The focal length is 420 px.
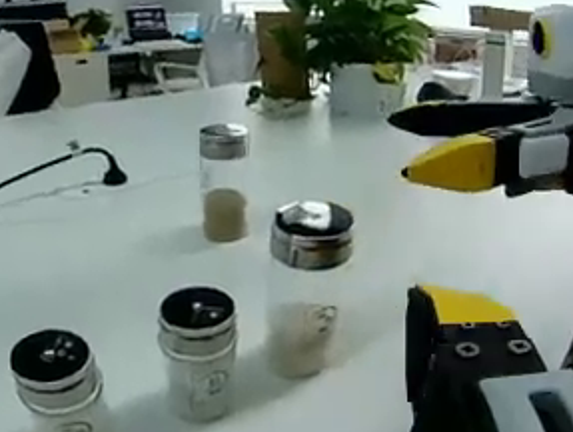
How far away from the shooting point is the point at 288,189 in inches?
24.12

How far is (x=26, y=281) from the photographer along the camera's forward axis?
35.7cm

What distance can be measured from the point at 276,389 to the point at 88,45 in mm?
2978

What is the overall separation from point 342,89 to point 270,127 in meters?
0.217

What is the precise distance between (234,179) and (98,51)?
268.9 centimetres

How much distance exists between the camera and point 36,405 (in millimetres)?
169

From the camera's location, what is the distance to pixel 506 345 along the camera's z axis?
0.088 metres

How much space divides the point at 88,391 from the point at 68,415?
0.059ft

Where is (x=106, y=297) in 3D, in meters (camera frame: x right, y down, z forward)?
(-0.159, 0.081, 0.360)

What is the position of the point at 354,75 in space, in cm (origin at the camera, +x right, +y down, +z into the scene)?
(16.9, -32.1, 94.9)

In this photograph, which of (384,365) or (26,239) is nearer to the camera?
(384,365)

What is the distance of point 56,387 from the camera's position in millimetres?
169

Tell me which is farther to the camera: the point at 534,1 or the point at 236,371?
the point at 534,1

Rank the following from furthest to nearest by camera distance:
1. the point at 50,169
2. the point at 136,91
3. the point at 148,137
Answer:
the point at 136,91 > the point at 148,137 > the point at 50,169

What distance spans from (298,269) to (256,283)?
155 mm

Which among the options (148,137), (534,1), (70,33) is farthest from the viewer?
(70,33)

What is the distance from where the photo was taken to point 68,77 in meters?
2.429

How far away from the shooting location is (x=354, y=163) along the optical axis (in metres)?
0.718

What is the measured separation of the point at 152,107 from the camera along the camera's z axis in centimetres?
104.7

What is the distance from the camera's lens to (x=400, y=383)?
0.976 feet

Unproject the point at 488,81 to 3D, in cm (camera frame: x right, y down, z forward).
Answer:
(57.1, -32.0, 102.1)

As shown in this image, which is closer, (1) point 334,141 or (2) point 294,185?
(2) point 294,185

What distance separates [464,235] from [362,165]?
26.2 centimetres
